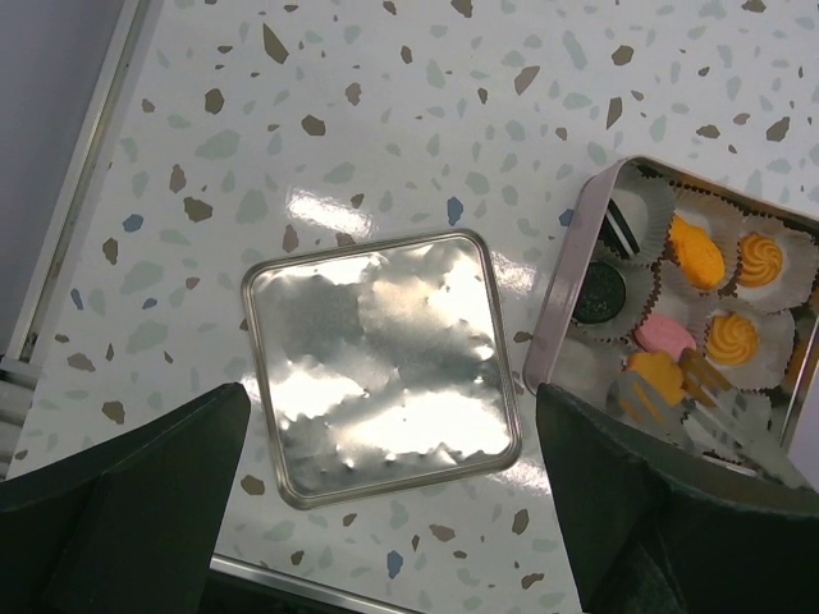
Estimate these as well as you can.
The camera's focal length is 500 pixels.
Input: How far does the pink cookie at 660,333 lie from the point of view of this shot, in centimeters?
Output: 36cm
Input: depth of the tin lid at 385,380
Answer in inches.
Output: 15in
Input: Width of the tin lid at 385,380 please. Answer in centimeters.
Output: 19cm
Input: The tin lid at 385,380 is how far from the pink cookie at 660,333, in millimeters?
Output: 204mm
